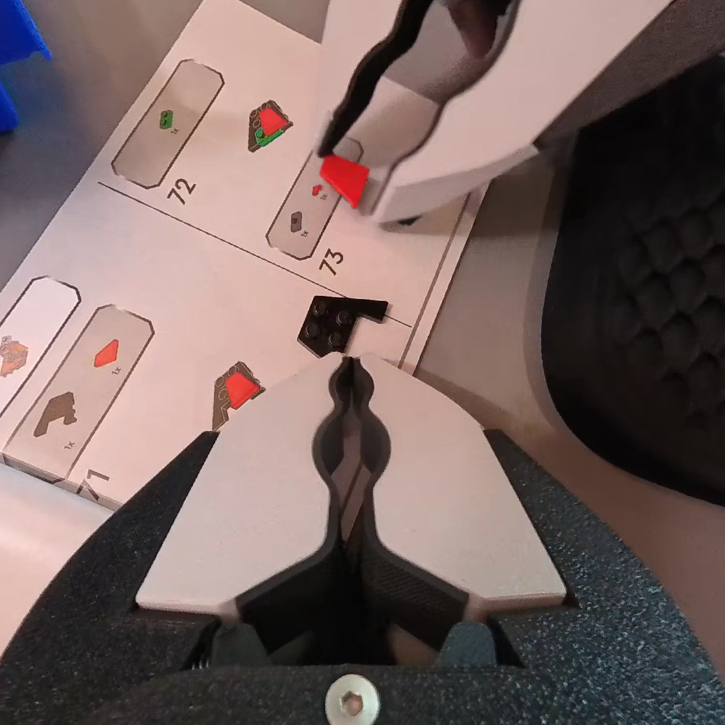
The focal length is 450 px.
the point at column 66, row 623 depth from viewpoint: 2 inches
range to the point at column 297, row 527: 3 inches
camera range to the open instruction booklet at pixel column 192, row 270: 6 inches
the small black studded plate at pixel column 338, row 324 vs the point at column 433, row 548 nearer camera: the point at column 433, row 548
